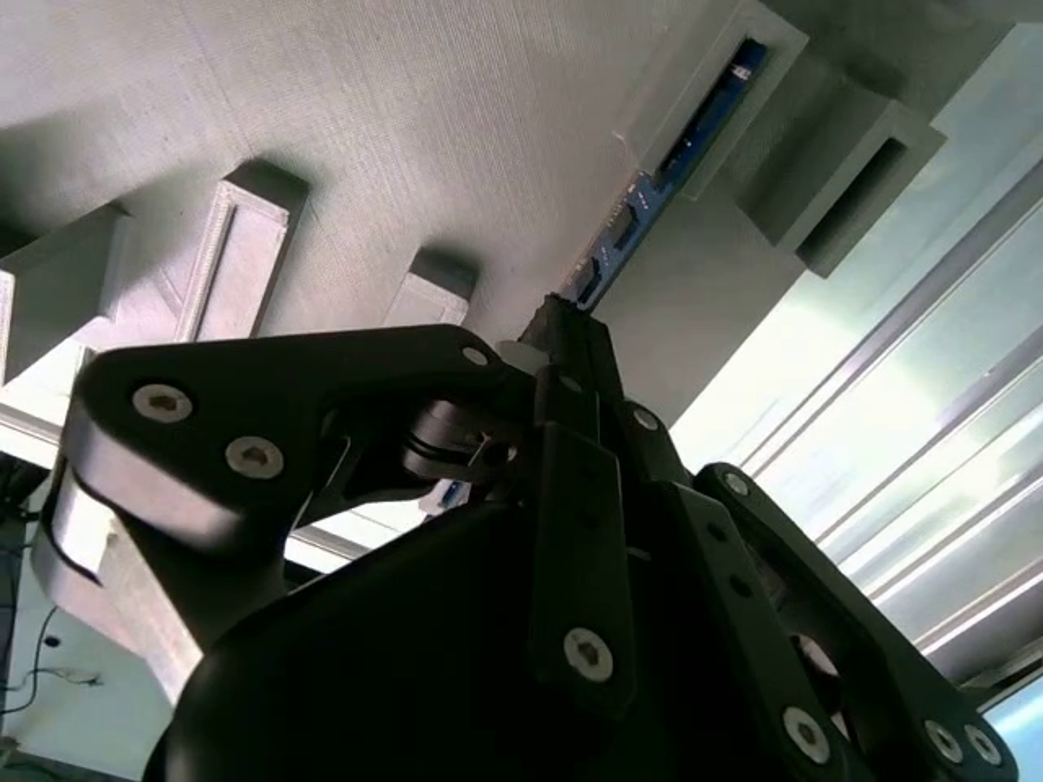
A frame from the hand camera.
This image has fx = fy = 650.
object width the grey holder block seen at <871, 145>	0.9in.
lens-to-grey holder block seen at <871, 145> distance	5.0in.
